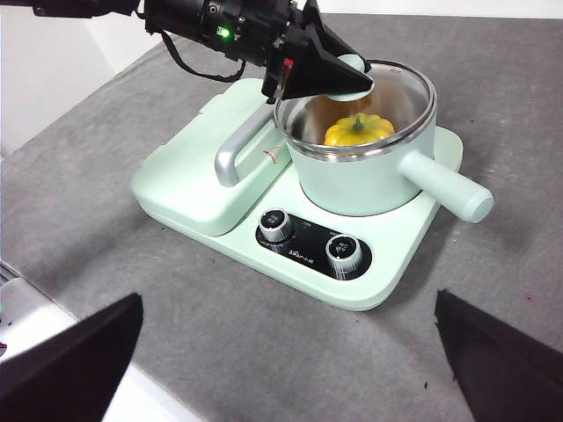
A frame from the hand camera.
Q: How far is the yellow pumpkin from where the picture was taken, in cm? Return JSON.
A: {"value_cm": 42.7}
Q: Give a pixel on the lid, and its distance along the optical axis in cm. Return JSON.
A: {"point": [405, 88], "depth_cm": 41.6}
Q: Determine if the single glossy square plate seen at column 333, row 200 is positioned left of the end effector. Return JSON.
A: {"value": null}
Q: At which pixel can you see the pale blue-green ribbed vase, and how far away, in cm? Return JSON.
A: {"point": null, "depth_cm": null}
